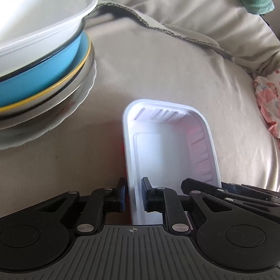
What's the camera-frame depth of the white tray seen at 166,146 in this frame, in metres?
It's about 0.186 m away.

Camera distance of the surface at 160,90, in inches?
I'd say 9.5 in.

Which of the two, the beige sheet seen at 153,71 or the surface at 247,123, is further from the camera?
It would be the surface at 247,123.

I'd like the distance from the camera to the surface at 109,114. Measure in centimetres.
Close to 18.8 cm.

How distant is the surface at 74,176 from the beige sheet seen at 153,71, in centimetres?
That's roughly 20.9 cm.

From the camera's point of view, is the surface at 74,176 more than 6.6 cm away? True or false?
True.

